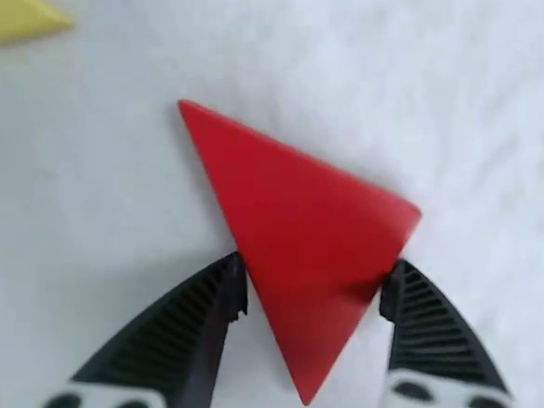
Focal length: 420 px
1. Please report the distance between the lens and the red triangle at pixel 295,241.
0.117 metres
2. Depth to the point at 317,37, please.
0.105 metres
3. What is the direct line distance between the point at 317,37 and the point at 317,397?
0.113 metres
4. What's the camera's distance to the point at 258,268?
0.121 metres
5. What distance is the point at 317,397 from the camera at?
0.141 metres
